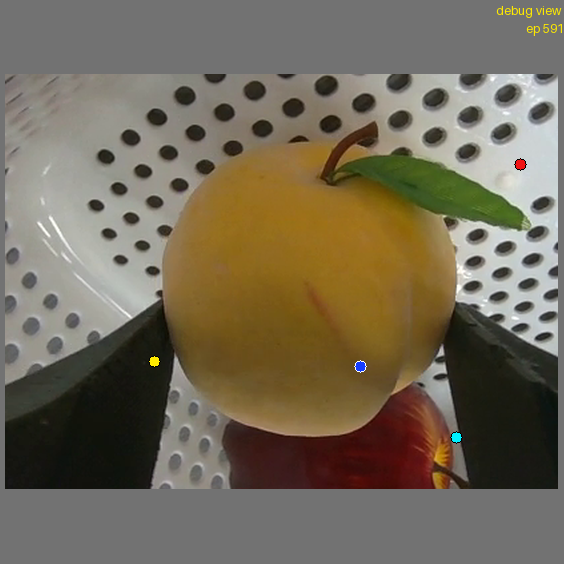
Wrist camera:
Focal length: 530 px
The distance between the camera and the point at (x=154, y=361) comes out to 134mm.
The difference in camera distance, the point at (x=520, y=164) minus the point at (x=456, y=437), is -82mm.
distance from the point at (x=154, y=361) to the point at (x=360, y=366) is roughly 52mm
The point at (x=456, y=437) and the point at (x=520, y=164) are 136mm apart.
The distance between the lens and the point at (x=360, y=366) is 114mm.
